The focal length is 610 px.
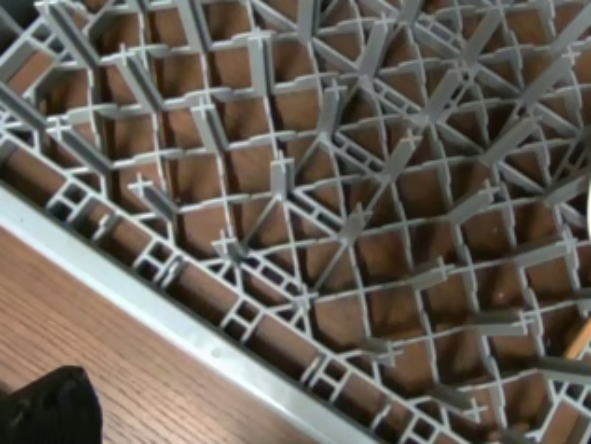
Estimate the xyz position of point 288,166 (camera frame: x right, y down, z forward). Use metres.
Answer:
(-0.004, -0.037, 0.408)

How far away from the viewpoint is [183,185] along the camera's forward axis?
1.379ft

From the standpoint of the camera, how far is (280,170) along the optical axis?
398mm

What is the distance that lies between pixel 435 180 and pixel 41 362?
0.914ft

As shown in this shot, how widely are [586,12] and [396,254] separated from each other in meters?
0.236

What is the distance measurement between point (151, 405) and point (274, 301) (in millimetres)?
98

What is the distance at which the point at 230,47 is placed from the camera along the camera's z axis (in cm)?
43.9

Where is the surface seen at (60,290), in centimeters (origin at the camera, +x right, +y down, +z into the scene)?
(-14.7, 4.2, 41.0)

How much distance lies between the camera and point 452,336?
40.0 cm

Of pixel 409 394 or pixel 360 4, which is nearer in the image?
pixel 409 394

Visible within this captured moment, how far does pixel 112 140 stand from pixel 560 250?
1.028 feet

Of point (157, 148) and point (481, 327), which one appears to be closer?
point (481, 327)

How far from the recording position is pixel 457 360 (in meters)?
0.398

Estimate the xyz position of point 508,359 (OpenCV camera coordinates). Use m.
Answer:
(0.143, 0.092, 0.397)

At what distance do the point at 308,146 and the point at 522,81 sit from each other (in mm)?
167

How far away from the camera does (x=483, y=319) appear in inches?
15.41

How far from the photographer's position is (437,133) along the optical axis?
0.422 meters

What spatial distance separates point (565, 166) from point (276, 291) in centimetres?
22.3

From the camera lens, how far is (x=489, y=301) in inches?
15.93

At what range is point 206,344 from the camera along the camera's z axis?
0.368 m
